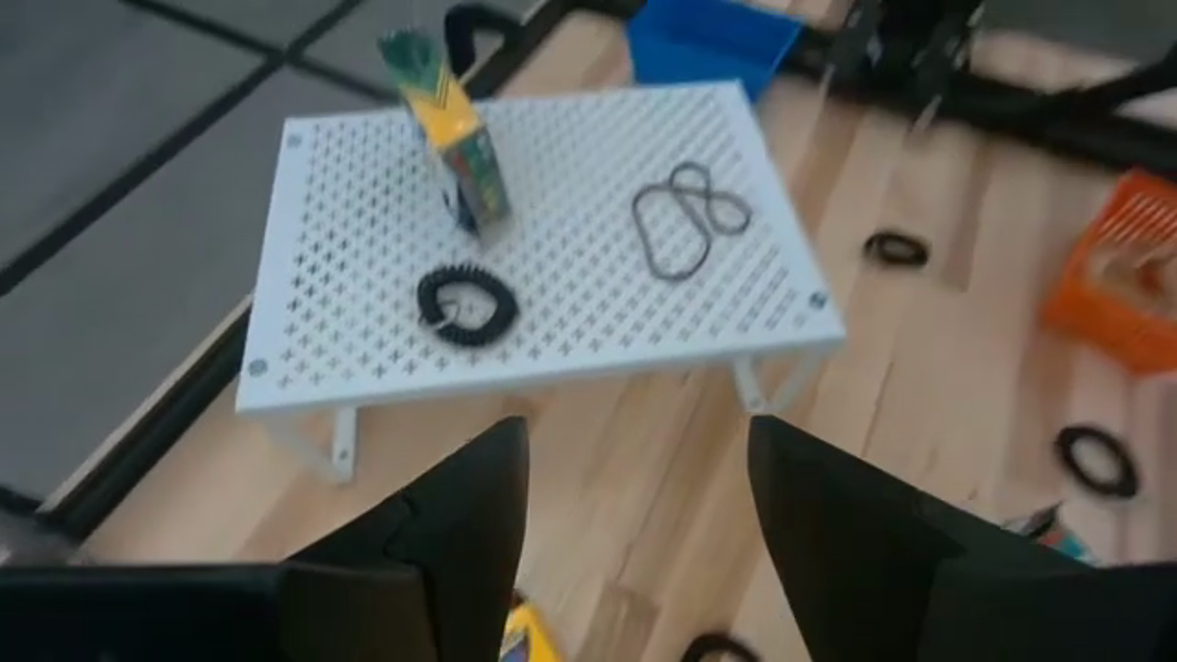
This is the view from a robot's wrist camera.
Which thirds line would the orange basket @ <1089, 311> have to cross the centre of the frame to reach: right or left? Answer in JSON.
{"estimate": "left"}
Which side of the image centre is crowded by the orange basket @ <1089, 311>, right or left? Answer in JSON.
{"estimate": "right"}
